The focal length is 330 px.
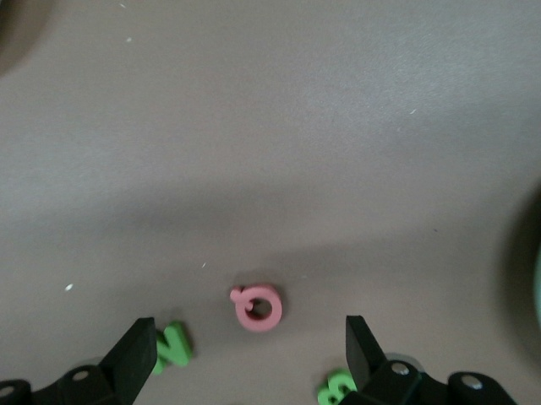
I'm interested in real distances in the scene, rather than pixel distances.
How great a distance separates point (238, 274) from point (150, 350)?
9.4 cm

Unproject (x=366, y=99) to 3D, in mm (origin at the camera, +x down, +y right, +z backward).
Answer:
(-67, 60, -209)

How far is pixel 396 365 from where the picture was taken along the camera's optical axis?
0.10 m

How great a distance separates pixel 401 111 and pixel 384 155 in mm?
30

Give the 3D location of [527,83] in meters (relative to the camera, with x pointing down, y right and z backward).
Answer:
(-0.076, 0.161, -0.204)

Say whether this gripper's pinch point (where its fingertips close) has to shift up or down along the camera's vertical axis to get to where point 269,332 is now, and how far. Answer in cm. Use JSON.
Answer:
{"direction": "down", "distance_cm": 3.3}

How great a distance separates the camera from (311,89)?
0.21 m

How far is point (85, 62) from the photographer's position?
8.36 inches

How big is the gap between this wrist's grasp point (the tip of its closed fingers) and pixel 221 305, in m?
0.08

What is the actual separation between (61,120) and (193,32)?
4.22 inches

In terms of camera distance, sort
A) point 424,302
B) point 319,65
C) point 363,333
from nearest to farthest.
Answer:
point 363,333
point 319,65
point 424,302

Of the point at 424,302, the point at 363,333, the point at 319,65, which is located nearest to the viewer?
the point at 363,333

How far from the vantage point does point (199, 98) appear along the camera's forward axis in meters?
0.21

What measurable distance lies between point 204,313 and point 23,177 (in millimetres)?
158

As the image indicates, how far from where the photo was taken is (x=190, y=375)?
245mm

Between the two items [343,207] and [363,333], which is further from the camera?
[343,207]

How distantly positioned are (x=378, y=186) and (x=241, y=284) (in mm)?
116

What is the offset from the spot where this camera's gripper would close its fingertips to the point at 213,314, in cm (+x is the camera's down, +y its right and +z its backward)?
(2.0, -3.2, -7.2)

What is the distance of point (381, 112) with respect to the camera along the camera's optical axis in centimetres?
21.0

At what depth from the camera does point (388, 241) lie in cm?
22.2

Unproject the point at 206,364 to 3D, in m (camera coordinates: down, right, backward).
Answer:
(0.120, -0.049, -0.243)

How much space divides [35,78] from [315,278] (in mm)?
232

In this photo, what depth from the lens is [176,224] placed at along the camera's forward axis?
226mm

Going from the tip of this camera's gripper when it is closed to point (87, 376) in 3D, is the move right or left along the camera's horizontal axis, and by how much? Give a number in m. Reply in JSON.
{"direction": "left", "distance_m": 0.048}

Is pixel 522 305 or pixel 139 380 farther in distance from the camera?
pixel 522 305

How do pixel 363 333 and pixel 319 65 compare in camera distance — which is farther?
pixel 319 65

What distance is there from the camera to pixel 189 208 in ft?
0.73
